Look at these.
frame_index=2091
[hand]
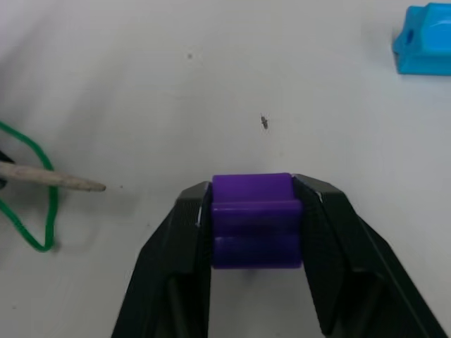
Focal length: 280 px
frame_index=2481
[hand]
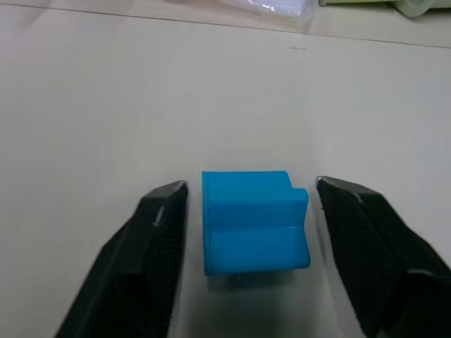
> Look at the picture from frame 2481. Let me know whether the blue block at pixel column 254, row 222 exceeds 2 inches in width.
No.
